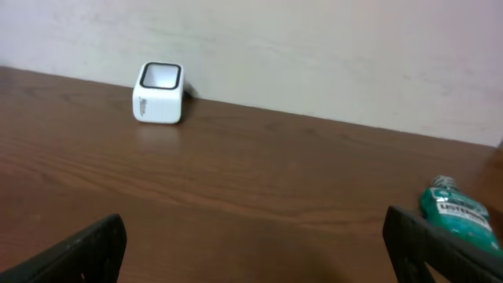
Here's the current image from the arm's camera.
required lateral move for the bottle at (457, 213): Right
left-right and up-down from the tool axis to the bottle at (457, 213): Right by 0.26 m, then down by 0.14 m
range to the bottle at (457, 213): 0.31 m
